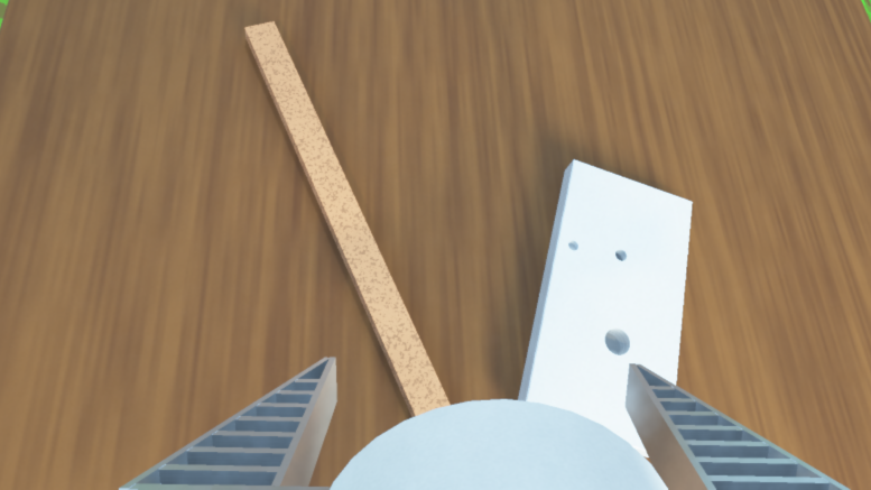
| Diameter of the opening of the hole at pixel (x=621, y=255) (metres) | 0.006 |
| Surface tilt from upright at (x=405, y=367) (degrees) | 90 |
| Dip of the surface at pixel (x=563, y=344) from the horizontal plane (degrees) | 0 |
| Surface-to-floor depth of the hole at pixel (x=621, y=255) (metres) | 0.005 |
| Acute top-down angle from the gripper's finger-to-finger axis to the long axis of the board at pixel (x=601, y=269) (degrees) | 76 |
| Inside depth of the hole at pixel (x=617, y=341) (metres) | 0.010 |
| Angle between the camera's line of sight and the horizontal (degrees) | 66 |
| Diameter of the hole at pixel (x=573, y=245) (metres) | 0.005 |
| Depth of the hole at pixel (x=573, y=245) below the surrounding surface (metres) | 0.003 |
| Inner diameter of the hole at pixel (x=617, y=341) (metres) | 0.012 |
